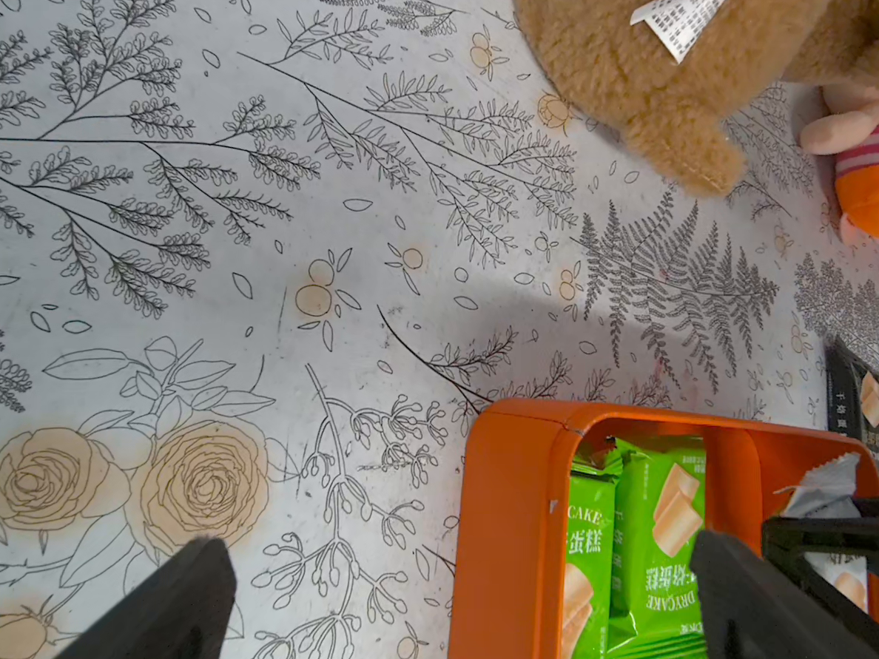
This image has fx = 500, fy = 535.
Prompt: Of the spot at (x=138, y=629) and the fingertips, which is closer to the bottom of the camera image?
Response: the spot at (x=138, y=629)

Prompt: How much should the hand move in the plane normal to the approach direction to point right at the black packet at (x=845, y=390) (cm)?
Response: 24 to the right / 11 down

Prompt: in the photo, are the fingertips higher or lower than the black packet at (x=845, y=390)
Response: lower

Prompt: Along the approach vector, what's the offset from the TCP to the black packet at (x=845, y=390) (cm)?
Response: 18

